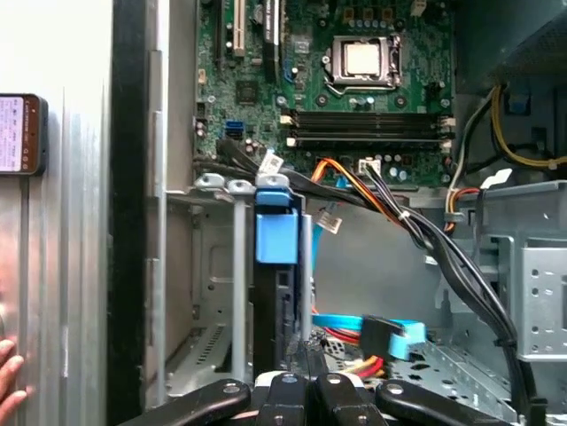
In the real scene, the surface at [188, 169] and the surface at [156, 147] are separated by 0.134 m, point to point.
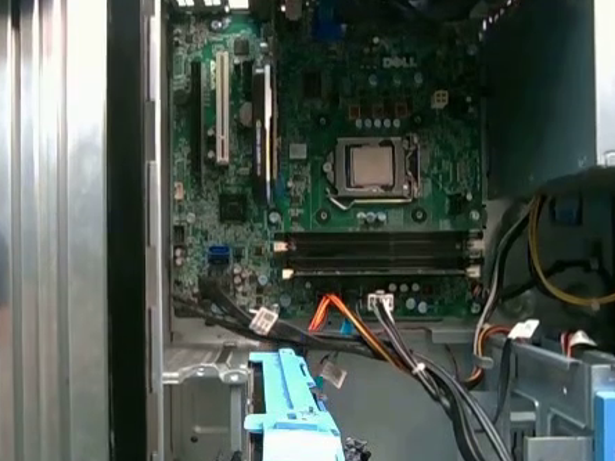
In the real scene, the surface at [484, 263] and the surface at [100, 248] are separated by 0.304 m, point to point.
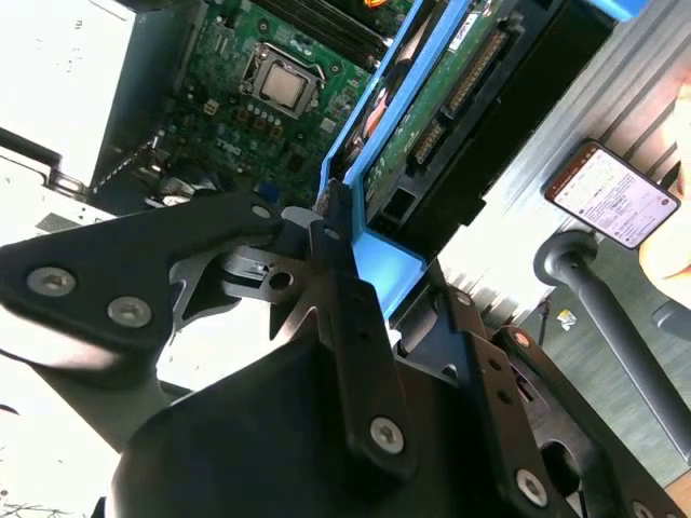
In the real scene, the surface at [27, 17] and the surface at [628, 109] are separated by 0.533 m, point to point.
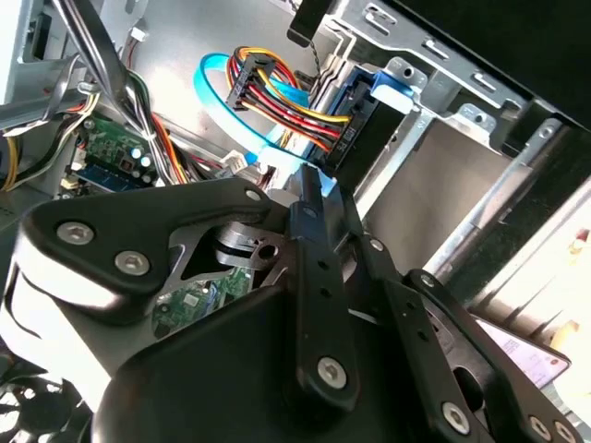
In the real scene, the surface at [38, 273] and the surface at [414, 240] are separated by 0.212 m, point to point.
